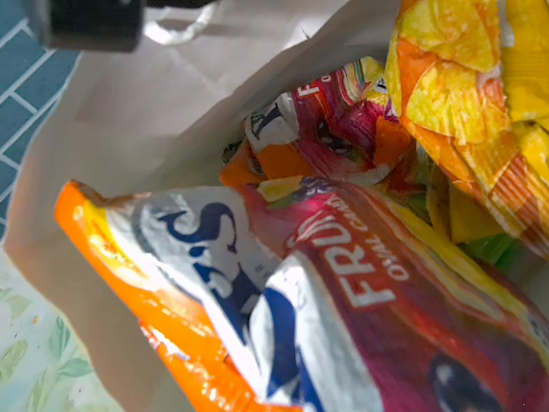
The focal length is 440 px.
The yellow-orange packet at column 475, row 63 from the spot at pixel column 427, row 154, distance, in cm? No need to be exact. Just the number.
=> 4
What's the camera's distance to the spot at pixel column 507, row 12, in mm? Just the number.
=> 127
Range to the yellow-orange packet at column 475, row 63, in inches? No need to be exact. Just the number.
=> 5
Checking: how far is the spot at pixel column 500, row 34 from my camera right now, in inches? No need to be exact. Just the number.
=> 5
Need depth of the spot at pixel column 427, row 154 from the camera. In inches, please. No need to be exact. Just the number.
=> 6
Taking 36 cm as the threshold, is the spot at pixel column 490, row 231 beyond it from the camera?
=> No.
